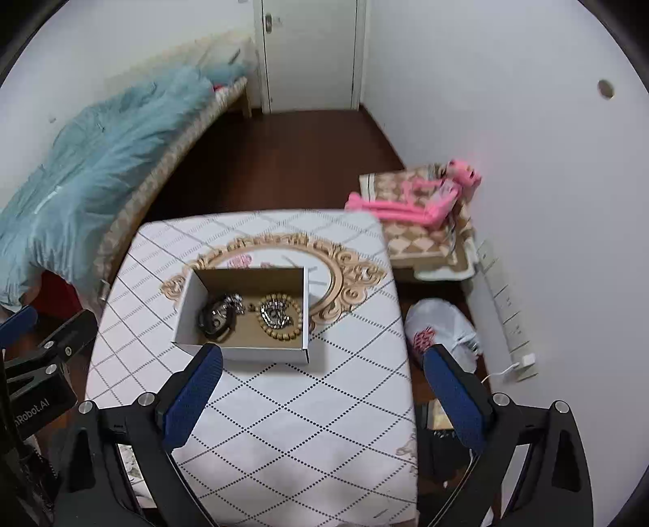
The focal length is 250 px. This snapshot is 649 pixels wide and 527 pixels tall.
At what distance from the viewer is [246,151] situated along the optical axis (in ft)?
5.064

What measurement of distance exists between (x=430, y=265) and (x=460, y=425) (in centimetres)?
71.9

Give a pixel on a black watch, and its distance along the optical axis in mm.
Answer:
(214, 318), 371 mm

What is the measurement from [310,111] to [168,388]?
251.5 cm

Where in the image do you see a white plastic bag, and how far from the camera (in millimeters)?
(441, 328), 662 millimeters

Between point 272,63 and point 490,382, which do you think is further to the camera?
point 272,63

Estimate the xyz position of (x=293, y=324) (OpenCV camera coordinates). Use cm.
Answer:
(-4.4, 7.2, 37.0)

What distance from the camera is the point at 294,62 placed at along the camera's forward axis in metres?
1.593

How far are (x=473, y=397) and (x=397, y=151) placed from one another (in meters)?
1.596

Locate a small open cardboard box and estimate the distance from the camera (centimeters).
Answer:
[243, 354], 29.9 centimeters

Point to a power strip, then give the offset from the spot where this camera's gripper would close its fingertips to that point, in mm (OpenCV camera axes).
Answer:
[506,307], offset (531, 56, 448)

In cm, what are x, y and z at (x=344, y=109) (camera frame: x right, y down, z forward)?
(20.9, -163.6, 206.0)

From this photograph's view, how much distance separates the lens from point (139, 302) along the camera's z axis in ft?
1.262

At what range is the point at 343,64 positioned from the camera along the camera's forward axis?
1.634 metres

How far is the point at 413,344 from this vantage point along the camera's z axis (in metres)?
0.684

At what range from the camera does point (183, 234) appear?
48.1 centimetres

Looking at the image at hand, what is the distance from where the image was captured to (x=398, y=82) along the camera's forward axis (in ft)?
3.640

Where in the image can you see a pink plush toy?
(422,199)

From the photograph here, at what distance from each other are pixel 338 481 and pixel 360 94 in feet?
8.598

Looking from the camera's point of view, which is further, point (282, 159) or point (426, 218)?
point (282, 159)

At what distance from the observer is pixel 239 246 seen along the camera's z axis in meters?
0.460

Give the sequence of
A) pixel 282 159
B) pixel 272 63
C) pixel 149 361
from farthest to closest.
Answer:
1. pixel 272 63
2. pixel 282 159
3. pixel 149 361

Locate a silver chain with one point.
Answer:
[235, 302]
